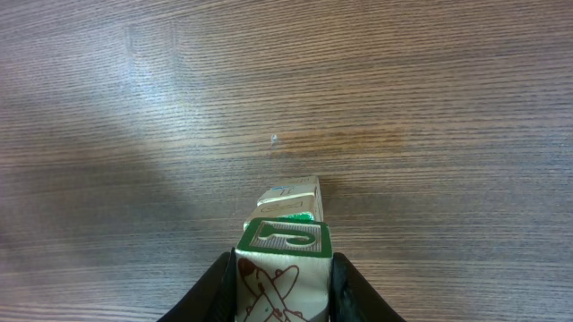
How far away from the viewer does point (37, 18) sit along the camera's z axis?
22.3cm

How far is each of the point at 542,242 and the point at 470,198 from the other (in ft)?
0.18

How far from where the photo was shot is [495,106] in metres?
0.18

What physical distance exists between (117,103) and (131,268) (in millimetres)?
132

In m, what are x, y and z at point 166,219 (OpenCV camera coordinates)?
(-0.091, 0.046, 0.225)

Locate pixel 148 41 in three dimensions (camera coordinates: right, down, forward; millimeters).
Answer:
(-100, -87, 212)

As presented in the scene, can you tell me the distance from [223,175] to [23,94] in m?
0.18

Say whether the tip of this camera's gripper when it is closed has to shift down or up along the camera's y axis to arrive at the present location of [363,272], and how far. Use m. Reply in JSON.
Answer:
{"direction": "down", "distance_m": 0.045}

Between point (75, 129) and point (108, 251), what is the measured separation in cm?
10.2

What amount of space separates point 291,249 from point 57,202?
239 mm

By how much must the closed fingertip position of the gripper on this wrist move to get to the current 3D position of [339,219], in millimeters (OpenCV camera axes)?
(40, 7, 111)

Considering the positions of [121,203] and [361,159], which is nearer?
[361,159]

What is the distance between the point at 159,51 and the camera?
0.696 ft

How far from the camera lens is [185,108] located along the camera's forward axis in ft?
0.70

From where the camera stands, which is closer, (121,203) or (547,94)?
(547,94)

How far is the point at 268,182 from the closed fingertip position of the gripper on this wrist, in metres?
0.12

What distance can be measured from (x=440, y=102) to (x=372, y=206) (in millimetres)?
82

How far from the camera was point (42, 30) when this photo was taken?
0.22 meters

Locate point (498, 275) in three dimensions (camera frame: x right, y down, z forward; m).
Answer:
(0.145, 0.078, 0.194)

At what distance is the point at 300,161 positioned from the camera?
0.674 feet

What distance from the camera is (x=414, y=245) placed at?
7.88 inches

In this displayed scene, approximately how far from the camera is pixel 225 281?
0.247 ft

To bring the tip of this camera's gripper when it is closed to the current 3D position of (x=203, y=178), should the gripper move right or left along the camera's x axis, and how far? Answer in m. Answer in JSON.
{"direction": "left", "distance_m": 0.060}

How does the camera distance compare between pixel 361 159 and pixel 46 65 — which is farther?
pixel 46 65

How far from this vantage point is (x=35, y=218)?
0.792 feet
